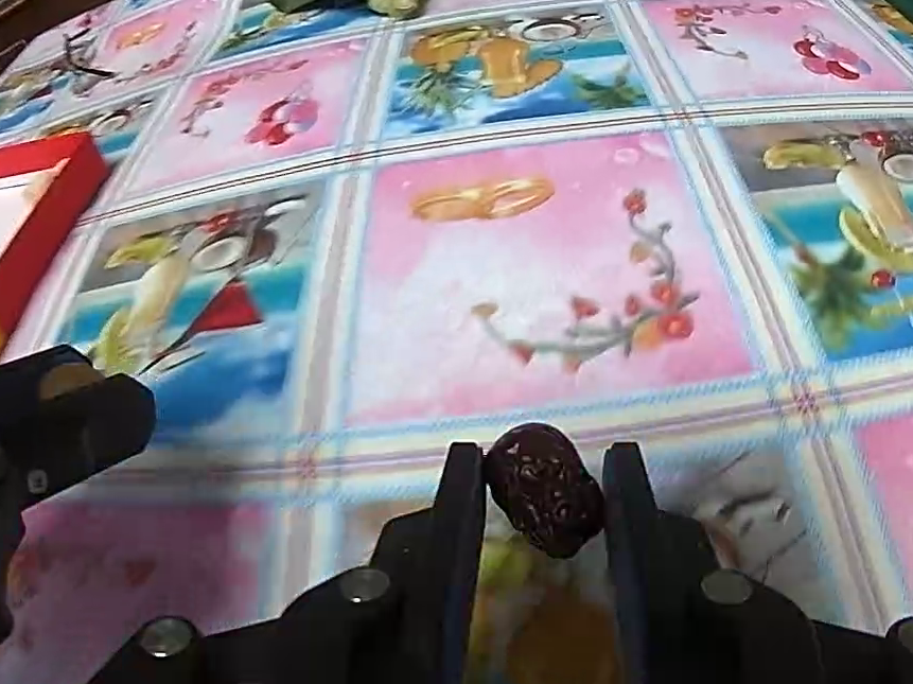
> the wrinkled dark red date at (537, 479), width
1.7 centimeters wide.
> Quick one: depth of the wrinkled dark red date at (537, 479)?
It's about 11.6 centimeters away.
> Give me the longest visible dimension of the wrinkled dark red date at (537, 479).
Somewhere around 2.5 centimeters.
